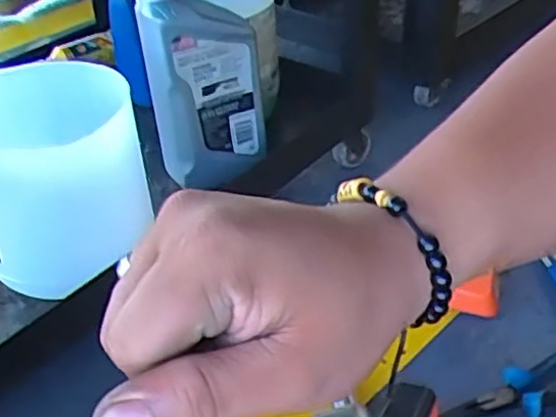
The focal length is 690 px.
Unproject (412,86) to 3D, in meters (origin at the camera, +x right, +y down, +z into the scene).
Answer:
(0.184, -0.167, 0.953)

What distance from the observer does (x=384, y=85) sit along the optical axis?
91.0cm

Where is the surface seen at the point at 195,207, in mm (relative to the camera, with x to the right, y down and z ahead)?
(-27, 0, 227)

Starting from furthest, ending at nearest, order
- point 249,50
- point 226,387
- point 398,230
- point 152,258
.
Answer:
1. point 249,50
2. point 398,230
3. point 152,258
4. point 226,387

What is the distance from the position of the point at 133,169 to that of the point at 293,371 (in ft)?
1.41

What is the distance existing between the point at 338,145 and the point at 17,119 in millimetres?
370

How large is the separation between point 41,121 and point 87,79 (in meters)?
0.07

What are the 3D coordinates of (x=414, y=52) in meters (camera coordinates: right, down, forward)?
(0.178, -0.204, 0.910)

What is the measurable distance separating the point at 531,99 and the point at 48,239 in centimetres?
42.2

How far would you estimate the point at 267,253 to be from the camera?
21.4 cm

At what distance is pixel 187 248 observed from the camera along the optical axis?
212 millimetres

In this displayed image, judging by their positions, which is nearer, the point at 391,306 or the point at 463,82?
the point at 391,306

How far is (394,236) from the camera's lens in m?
0.25

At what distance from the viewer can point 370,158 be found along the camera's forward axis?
2.978ft

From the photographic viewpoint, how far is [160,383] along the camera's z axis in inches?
7.98

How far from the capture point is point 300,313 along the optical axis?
0.21 metres

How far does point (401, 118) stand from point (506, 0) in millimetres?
319

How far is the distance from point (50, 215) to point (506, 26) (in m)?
0.73

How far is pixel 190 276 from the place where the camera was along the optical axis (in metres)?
0.21

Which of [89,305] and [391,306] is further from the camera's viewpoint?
[89,305]

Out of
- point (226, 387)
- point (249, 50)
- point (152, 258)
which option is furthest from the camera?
point (249, 50)

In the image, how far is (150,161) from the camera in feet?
2.61

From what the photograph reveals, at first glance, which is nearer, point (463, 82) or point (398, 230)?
point (398, 230)
